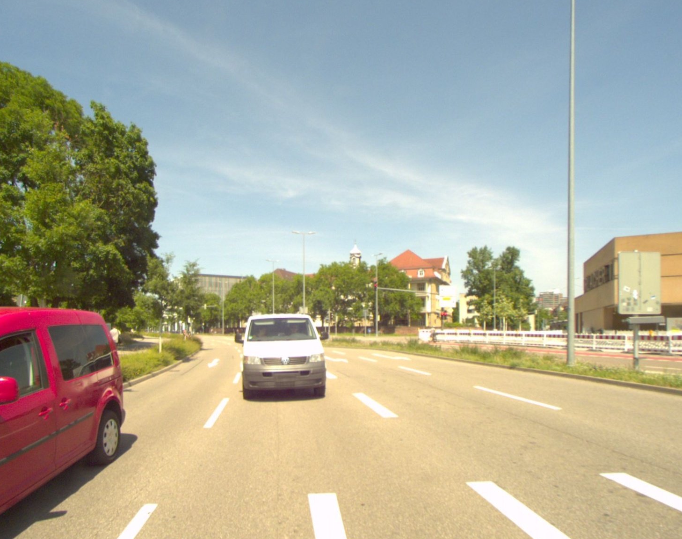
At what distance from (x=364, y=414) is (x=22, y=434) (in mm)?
5966

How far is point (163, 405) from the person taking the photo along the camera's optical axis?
28.8 feet

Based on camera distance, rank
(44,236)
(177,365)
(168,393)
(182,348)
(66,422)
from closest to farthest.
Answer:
1. (66,422)
2. (44,236)
3. (168,393)
4. (177,365)
5. (182,348)

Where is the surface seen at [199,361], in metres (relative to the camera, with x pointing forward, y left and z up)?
(21.53, 7.72, -4.91)

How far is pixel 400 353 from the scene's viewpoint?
24818mm

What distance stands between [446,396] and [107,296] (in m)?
29.7

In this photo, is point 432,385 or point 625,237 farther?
point 625,237

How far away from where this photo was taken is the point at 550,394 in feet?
33.6

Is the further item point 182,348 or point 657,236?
point 657,236

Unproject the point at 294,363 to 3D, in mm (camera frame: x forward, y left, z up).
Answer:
(9184, 1074, -2083)

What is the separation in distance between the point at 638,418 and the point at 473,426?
283 cm

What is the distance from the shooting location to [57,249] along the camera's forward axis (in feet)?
27.0

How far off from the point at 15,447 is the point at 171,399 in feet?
23.8

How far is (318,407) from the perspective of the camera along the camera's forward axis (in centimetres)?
867

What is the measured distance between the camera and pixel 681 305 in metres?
33.1

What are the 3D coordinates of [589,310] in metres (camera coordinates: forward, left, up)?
(42.50, -22.22, -4.09)

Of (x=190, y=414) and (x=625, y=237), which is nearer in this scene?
(x=190, y=414)

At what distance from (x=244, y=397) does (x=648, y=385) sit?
9.02 meters

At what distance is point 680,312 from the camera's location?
1343 inches

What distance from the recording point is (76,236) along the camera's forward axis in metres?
8.46

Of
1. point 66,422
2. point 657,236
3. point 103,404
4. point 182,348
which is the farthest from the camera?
point 657,236

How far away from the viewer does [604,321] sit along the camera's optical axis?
36138 millimetres

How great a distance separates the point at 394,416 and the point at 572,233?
9856mm
